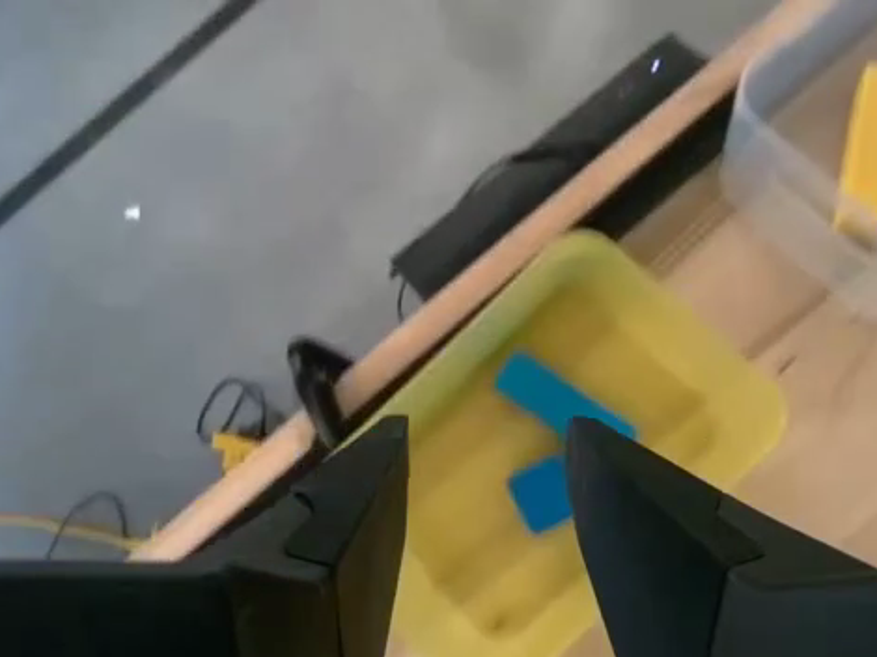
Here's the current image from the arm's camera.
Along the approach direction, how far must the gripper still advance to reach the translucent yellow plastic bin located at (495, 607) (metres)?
0.147m
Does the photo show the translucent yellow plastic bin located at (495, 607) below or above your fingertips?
below
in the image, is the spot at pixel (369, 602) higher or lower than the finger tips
lower
